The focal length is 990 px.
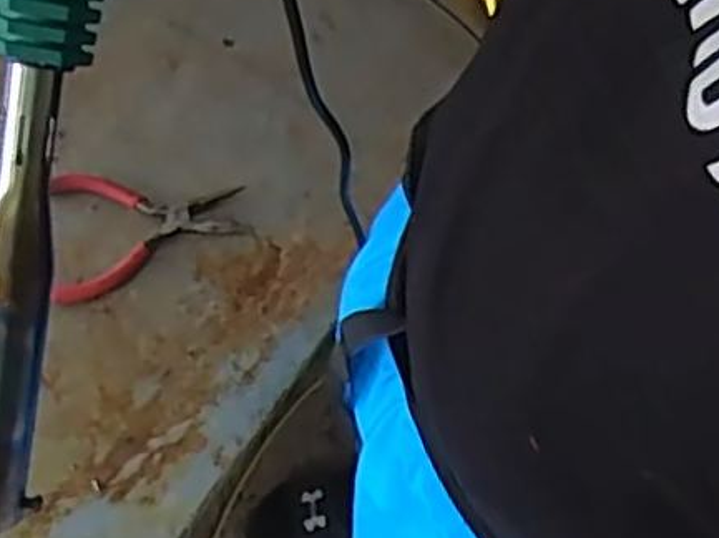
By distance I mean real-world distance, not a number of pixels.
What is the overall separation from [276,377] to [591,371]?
1.239ft

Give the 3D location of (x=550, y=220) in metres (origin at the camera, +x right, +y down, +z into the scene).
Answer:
(0.061, -0.016, 0.335)

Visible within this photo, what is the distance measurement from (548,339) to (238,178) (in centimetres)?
43.1

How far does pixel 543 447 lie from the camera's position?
1.186 feet

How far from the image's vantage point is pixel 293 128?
2.520 feet

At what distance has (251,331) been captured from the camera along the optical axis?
2.256 ft

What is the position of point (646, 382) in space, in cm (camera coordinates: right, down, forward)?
(8.6, 3.5, 31.3)

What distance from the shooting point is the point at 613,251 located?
31.1cm

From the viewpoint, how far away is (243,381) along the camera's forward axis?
674 millimetres

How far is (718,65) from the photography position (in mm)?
269

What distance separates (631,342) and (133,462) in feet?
1.356

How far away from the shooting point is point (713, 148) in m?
0.273

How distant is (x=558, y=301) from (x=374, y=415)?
0.262m

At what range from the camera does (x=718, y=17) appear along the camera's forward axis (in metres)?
0.277

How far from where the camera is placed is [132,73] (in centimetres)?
74.4

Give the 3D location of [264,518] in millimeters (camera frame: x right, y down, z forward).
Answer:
(-135, 353, 1370)
